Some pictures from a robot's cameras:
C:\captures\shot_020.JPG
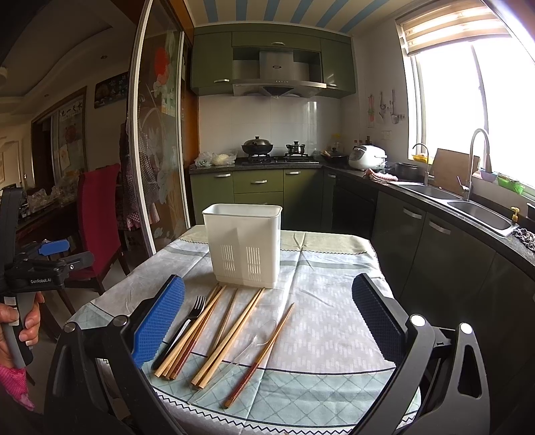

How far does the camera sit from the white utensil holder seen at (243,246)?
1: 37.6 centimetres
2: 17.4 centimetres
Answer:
1
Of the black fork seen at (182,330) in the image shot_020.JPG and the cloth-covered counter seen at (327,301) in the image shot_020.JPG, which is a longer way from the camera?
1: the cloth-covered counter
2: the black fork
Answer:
1
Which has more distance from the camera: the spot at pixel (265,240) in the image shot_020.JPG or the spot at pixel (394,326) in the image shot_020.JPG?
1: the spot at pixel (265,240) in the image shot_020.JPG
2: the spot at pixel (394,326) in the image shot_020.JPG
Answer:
1
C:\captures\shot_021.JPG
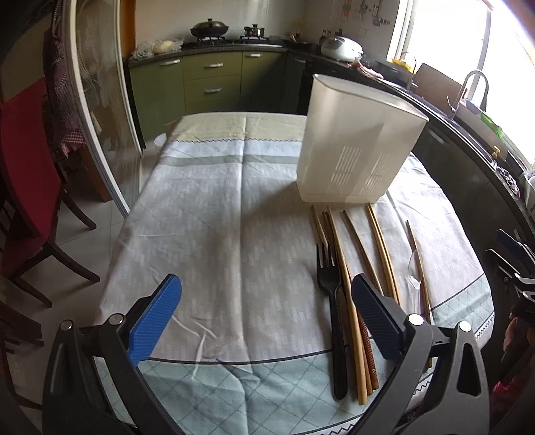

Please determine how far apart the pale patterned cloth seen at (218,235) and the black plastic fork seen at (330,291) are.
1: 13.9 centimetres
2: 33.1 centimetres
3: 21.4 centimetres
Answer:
1
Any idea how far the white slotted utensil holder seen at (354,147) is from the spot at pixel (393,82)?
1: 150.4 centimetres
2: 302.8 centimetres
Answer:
1
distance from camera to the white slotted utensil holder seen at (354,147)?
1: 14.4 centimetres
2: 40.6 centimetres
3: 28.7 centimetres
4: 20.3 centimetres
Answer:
4
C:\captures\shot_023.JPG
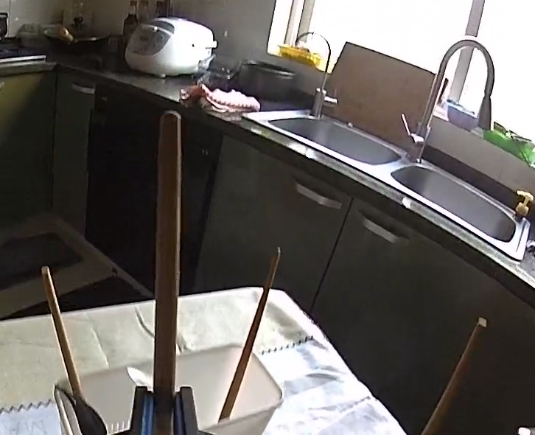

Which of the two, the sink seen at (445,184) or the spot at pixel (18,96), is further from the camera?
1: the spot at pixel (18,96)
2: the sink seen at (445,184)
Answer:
1
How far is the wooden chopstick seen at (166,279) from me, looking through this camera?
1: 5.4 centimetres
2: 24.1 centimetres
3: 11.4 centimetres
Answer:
3
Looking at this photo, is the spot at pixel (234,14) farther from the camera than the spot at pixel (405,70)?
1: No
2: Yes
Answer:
2
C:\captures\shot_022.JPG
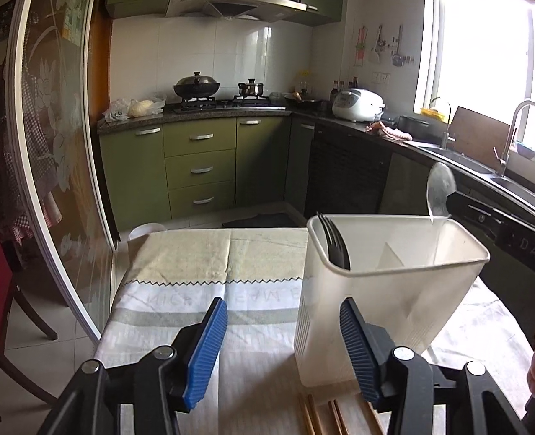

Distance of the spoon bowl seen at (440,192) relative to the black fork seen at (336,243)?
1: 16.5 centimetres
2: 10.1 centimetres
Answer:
2
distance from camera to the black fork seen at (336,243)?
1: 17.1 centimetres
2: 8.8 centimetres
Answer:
1
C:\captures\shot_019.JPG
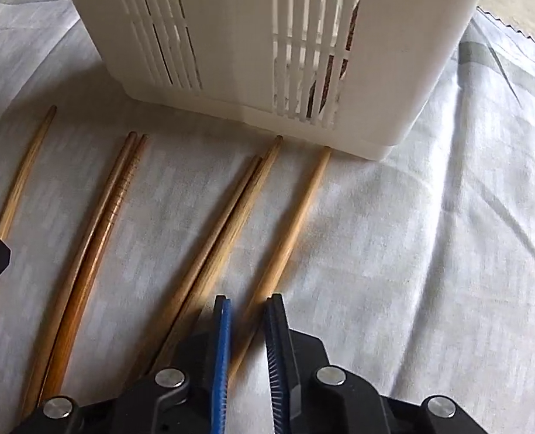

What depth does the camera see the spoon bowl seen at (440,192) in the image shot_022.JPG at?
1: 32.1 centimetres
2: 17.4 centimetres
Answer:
2
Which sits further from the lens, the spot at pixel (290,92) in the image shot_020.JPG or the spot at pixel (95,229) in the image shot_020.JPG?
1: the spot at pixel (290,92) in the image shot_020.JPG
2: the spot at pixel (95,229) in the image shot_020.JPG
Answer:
1
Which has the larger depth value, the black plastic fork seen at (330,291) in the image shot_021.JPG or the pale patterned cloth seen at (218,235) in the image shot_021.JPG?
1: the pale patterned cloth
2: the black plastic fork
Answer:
1
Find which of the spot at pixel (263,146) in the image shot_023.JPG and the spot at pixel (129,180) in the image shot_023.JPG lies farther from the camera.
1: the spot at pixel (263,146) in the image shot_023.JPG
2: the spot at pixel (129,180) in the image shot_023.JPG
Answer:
2
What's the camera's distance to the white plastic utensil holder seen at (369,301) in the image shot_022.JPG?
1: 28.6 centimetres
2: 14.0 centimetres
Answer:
2
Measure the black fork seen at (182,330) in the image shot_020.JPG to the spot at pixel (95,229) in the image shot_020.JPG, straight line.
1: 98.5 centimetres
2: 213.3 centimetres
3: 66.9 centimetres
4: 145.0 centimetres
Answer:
1
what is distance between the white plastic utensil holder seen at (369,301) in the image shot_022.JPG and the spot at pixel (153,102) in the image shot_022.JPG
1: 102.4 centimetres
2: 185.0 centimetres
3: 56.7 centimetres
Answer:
2
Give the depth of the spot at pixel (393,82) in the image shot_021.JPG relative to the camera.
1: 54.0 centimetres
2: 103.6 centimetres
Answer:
2
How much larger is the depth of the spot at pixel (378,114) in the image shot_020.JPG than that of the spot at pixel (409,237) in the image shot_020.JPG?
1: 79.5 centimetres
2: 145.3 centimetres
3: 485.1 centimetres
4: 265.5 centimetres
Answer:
1
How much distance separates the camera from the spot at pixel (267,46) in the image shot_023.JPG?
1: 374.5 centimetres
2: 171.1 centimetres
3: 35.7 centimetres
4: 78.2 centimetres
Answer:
2
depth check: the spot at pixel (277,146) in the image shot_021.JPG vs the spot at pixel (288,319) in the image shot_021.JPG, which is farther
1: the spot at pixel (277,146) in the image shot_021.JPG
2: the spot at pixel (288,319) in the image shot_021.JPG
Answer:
1
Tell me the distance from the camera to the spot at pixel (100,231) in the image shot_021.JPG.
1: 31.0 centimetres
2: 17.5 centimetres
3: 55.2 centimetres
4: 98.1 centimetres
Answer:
4
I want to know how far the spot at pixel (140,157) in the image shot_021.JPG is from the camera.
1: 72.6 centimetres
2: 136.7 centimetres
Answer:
2
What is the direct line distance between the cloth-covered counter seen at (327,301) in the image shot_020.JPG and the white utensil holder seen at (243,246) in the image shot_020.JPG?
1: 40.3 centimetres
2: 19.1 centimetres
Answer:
2
